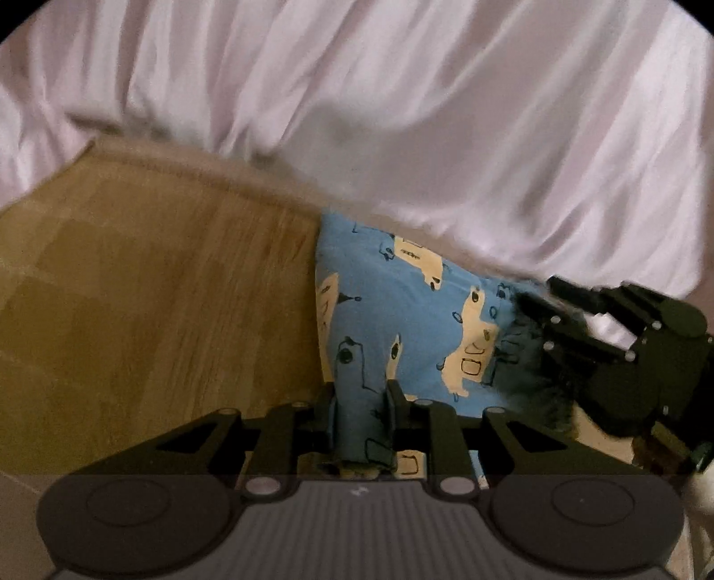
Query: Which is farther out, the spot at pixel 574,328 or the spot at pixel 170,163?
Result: the spot at pixel 170,163
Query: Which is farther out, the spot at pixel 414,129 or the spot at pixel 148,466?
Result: the spot at pixel 414,129
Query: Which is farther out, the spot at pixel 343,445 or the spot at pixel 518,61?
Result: the spot at pixel 518,61
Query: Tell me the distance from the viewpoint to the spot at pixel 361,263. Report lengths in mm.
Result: 208 millimeters
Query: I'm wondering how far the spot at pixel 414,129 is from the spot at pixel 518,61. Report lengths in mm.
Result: 128 millimeters
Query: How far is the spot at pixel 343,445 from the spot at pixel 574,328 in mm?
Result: 173 millimeters
